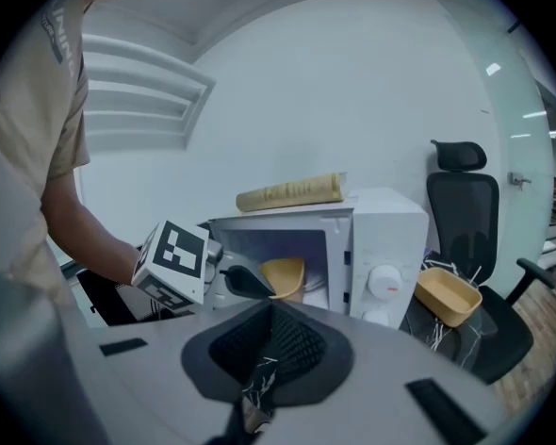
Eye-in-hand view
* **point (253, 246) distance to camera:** 0.49 meters.
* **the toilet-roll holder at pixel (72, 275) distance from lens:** Not in the image.
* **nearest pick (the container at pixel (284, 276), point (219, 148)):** The container at pixel (284, 276).
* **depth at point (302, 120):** 0.67 meters.
